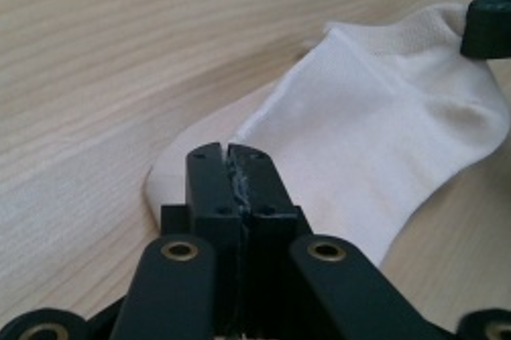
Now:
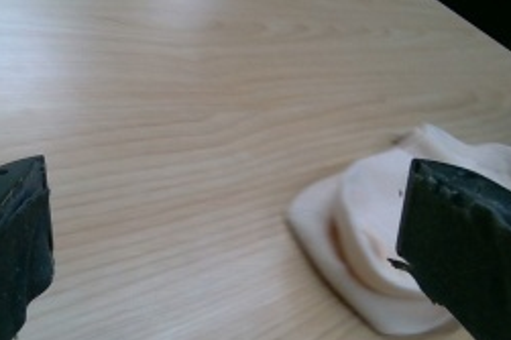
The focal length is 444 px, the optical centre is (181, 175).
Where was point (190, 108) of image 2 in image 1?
out of view
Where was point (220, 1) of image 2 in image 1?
out of view
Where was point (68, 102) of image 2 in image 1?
out of view
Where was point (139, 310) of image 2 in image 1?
out of view
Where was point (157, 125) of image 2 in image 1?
out of view
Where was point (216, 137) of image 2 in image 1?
out of view
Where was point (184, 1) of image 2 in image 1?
out of view
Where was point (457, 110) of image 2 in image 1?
out of view
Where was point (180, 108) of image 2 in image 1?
out of view
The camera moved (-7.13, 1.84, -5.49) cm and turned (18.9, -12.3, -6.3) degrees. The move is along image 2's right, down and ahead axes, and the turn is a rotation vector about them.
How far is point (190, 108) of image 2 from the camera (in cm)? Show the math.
Same point in image 1: out of view, so can't triangulate
Depth ≈ 23.3 cm
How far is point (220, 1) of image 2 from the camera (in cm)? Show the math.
Same point in image 1: out of view, so can't triangulate
Depth ≈ 34.7 cm
